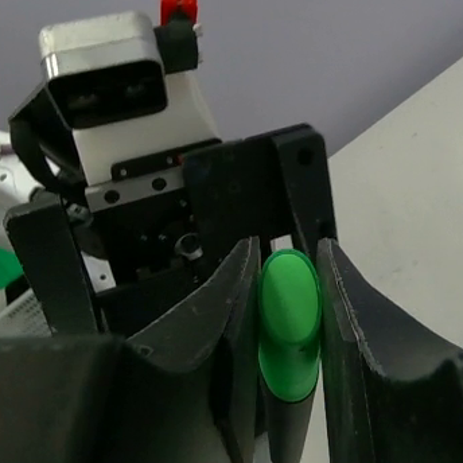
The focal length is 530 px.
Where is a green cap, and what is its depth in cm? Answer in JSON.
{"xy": [288, 290], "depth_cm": 12.5}
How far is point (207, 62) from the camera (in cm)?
71.2
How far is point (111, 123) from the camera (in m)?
0.215
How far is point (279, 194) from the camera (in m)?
0.228
